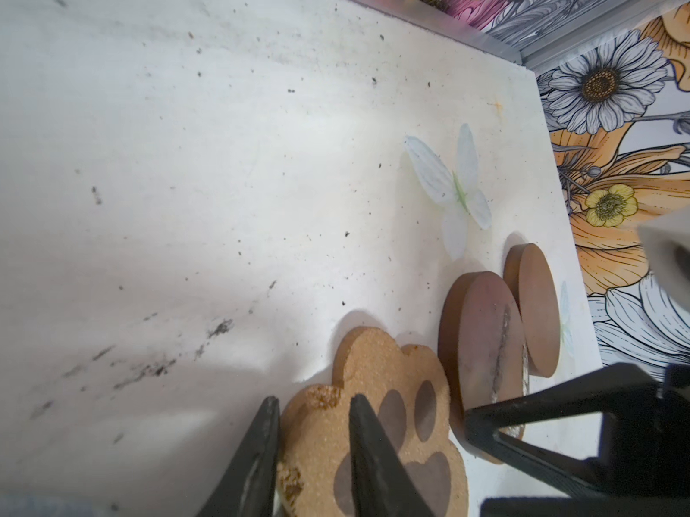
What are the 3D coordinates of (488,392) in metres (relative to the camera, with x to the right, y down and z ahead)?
(0.085, 0.075, 0.187)

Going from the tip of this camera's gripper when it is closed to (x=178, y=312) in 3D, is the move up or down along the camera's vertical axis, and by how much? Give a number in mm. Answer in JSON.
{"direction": "up", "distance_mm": 33}

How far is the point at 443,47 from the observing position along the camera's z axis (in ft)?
0.764

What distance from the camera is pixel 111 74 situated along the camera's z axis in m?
0.075

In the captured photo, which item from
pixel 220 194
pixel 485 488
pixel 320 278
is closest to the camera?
pixel 220 194

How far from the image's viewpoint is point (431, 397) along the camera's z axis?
0.505 feet

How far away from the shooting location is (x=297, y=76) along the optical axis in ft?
0.406

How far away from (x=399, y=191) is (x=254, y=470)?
140mm

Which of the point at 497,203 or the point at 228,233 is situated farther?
the point at 497,203

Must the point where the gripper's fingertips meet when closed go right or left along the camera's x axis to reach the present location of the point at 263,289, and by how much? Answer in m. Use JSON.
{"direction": "left", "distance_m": 0.019}

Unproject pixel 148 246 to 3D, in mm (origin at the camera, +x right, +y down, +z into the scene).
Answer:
(-56, -3, 77)

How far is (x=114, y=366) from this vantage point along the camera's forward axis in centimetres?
7.0

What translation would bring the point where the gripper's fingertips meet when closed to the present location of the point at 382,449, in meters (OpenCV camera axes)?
(0.019, -0.005, -0.022)

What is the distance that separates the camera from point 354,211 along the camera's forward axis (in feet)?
0.457

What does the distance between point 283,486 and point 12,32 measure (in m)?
0.140

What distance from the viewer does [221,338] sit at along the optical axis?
89 millimetres

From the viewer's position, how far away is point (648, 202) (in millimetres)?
466

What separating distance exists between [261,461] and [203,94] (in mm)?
104

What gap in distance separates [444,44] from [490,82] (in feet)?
0.292

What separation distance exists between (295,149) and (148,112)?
0.176 ft

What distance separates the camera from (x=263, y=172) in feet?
0.349

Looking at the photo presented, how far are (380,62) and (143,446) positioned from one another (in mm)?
196

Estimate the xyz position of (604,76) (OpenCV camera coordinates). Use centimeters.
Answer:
(37.2, -24.8, 45.3)

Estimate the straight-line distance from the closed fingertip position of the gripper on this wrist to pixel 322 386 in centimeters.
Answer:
1.7

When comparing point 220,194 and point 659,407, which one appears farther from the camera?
point 659,407

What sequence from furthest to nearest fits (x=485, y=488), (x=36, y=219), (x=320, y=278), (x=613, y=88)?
(x=613, y=88) → (x=485, y=488) → (x=320, y=278) → (x=36, y=219)
